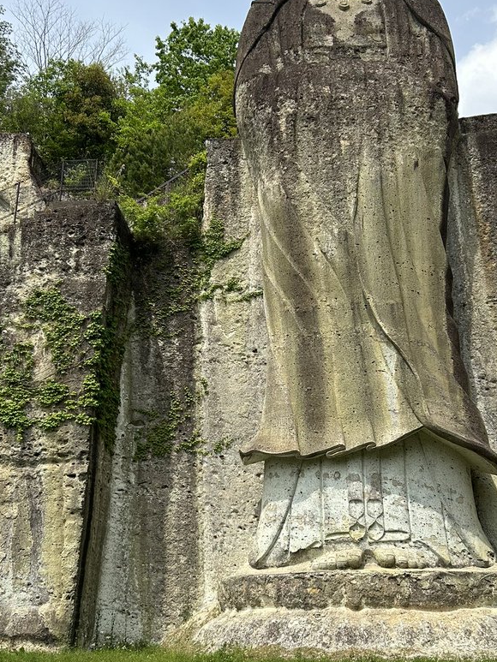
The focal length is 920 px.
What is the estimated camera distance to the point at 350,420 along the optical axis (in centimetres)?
767

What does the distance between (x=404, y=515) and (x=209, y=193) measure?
4.57 metres

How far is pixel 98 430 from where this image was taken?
8796 millimetres

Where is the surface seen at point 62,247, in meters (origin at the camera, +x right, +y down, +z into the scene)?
(-1.90, -0.85, 9.61)

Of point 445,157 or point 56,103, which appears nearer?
point 445,157

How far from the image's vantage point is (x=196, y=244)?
1017 centimetres

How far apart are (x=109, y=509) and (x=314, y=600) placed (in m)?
2.69

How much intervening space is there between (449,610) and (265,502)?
69.6 inches

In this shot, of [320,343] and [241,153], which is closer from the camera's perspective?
[320,343]

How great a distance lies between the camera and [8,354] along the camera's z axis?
30.0 feet

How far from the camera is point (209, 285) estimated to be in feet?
32.6

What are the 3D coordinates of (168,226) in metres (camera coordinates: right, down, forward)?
(-0.89, -1.17, 10.41)

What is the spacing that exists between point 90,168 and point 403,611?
14.0 meters

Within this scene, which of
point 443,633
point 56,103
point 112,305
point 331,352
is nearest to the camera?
point 443,633

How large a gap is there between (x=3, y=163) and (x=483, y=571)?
6.95 metres

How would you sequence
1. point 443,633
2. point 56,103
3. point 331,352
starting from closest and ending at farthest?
point 443,633, point 331,352, point 56,103

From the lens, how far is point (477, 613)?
6815 mm

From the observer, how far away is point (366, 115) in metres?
8.88

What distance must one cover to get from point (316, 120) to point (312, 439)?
10.5 feet

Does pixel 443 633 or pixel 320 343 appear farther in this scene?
pixel 320 343

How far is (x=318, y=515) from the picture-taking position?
748 cm

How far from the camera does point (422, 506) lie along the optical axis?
7.35m

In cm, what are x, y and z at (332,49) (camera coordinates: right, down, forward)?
(84, -281, 928)
